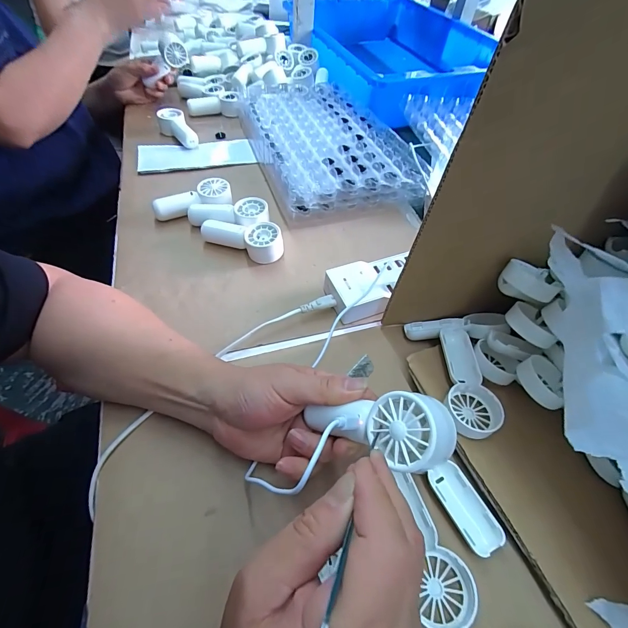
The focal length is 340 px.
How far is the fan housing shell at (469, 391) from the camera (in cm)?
32.7
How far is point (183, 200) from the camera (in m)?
0.477
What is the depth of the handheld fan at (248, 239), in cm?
45.6
